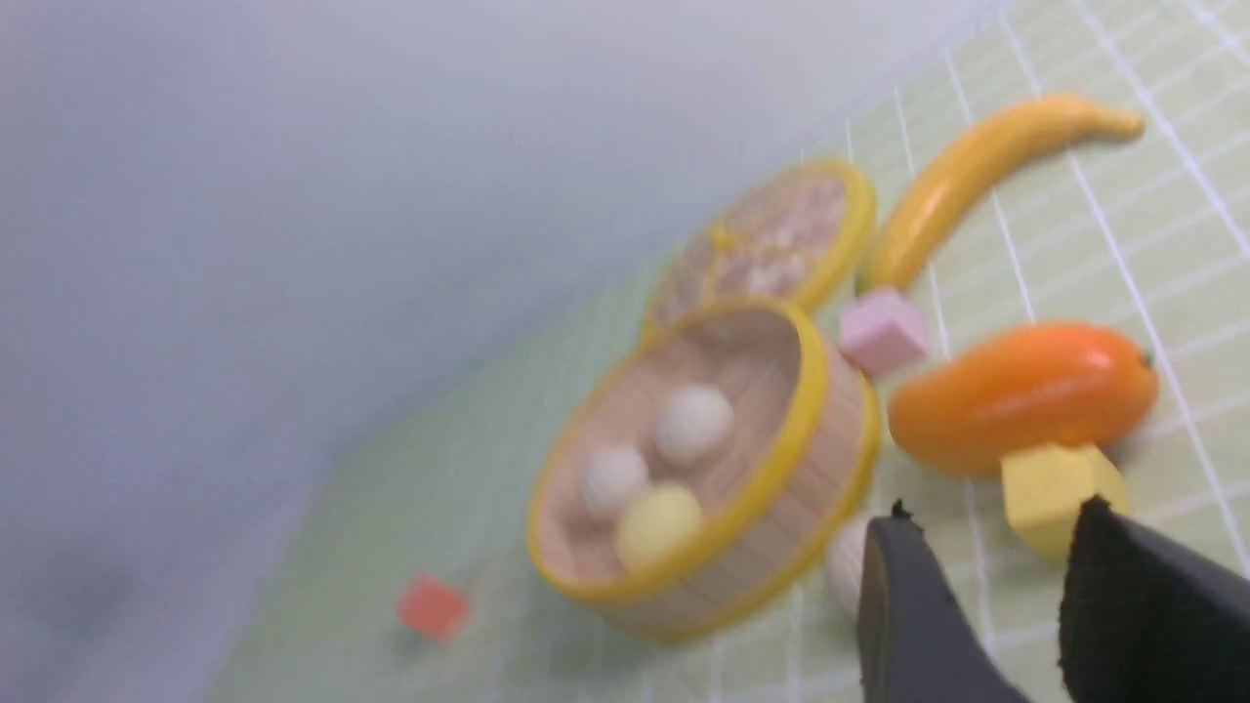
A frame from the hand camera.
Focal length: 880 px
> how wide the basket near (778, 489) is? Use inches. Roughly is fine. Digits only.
7
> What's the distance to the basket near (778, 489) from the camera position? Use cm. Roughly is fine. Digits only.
40
